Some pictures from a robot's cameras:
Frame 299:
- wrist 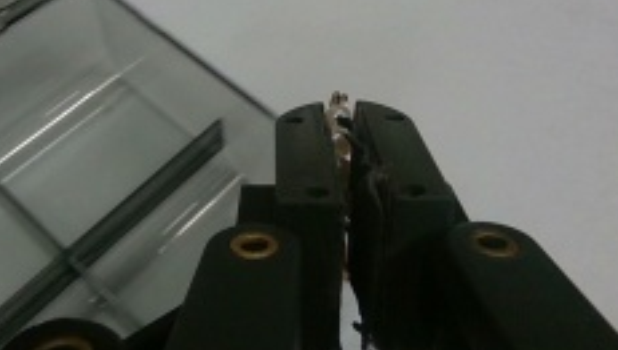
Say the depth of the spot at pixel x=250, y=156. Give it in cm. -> Approximately 18.5 cm.
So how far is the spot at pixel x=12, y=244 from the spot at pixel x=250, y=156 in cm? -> approx 7.8 cm
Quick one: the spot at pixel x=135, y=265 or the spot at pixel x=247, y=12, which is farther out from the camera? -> Probably the spot at pixel x=247, y=12.
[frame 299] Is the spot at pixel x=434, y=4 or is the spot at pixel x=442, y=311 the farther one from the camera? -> the spot at pixel x=434, y=4
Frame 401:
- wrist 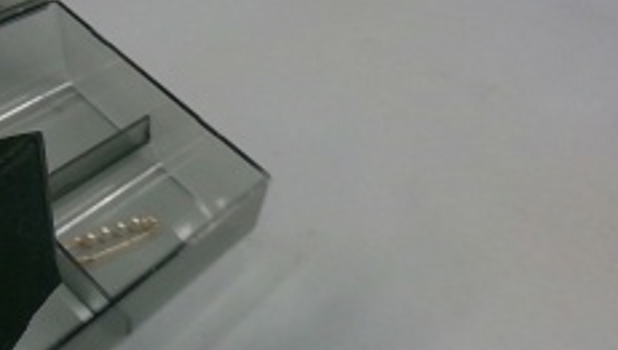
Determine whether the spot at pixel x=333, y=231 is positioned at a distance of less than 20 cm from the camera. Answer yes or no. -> No.
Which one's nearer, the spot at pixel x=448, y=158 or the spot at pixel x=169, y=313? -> The spot at pixel x=169, y=313 is closest.
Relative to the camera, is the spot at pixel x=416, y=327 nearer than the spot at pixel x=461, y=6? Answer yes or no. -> Yes.
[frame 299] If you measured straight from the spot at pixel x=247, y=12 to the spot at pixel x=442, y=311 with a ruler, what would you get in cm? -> Somewhere around 18.3 cm.
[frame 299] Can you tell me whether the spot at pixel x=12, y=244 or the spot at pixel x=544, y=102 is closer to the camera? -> The spot at pixel x=12, y=244, by the look of it.
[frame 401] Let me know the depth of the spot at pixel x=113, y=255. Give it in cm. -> Around 21.5 cm.
